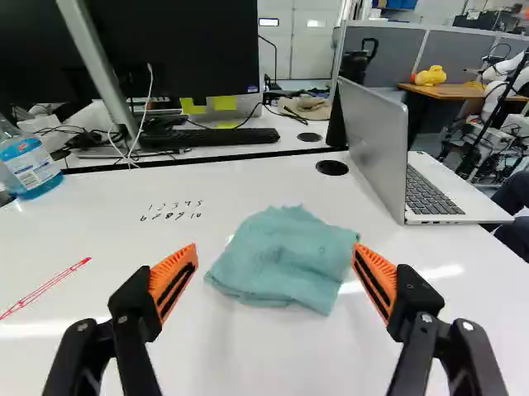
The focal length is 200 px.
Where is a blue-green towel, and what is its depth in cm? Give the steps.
Location: (285, 258)
Opposite edges: (233, 236), (340, 285)
Size in pixels = √((340 − 233)² + (285 − 236)²) = 118 px
Actual size ≈ 16.7 cm
Depth = focal length × actual size / size in pixels = 200 × 16.7 / 118 = 28.3 cm
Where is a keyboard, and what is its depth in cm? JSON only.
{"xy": [211, 137], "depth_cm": 62.8}
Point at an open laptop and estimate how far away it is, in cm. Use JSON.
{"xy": [434, 197], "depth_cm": 41.3}
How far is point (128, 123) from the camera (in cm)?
54.3
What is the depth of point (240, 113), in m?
0.86
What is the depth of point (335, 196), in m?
0.44
